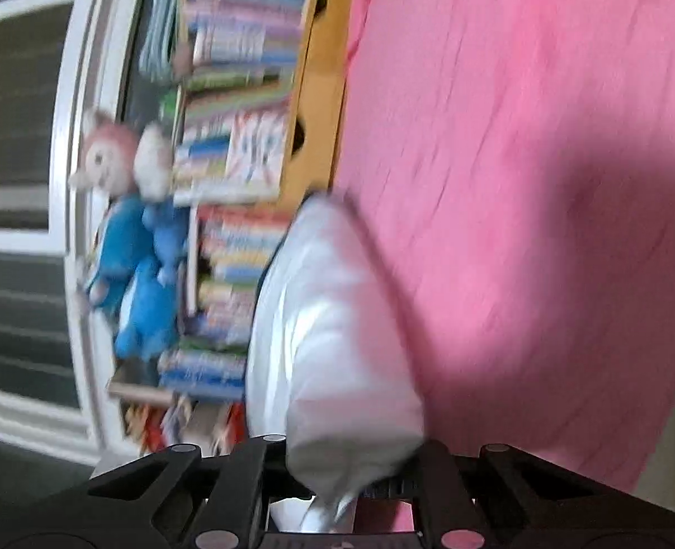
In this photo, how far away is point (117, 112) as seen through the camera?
77.6 cm

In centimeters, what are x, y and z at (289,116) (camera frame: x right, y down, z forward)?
(-7.7, -25.4, 63.5)

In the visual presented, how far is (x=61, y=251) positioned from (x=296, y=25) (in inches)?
27.34

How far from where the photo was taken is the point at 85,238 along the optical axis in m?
0.836

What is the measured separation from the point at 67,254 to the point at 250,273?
18.59 inches

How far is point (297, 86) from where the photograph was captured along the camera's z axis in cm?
61.8

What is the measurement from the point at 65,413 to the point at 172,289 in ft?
2.012

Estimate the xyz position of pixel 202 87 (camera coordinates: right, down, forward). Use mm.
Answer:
(-241, -341, 672)

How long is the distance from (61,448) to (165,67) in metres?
0.993

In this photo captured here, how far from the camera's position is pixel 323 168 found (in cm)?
64.9

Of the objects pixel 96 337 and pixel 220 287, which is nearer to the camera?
pixel 220 287

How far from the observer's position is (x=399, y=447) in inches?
3.44

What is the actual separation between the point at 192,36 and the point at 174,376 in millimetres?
636

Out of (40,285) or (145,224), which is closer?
(145,224)

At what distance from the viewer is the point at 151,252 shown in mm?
741

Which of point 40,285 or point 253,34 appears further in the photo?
point 40,285

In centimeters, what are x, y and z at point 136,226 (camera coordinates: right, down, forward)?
(-37.2, -9.6, 71.2)

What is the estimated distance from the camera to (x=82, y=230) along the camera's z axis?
2.713 ft

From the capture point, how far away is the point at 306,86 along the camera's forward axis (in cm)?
61.7

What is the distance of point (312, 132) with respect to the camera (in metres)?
0.636

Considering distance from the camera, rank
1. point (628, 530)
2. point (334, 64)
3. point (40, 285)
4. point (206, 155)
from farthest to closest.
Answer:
point (40, 285)
point (206, 155)
point (334, 64)
point (628, 530)

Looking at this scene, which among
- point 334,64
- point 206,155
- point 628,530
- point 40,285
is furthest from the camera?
point 40,285

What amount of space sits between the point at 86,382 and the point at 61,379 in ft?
0.426
